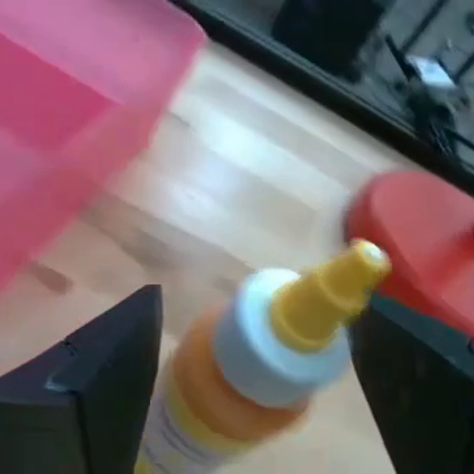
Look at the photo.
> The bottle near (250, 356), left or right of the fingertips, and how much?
0.5 cm left
